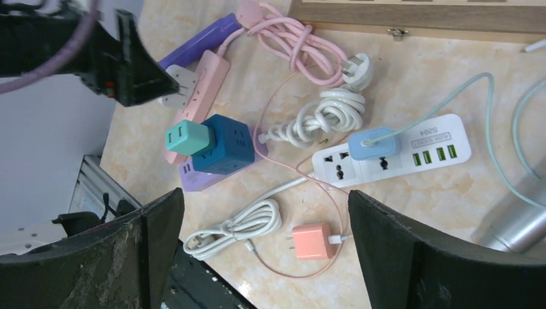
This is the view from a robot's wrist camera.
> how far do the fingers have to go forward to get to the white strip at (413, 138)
11.5 centimetres
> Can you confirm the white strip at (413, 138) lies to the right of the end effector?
yep
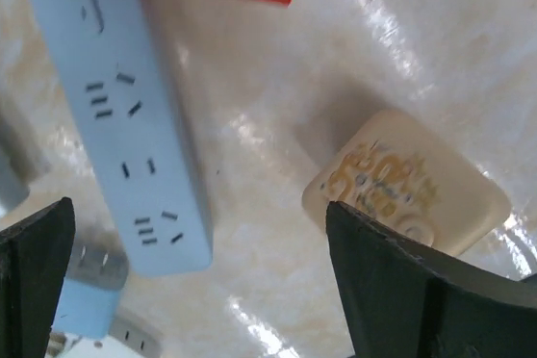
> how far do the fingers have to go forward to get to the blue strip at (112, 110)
4.9 centimetres
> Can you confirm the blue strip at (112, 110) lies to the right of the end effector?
nope
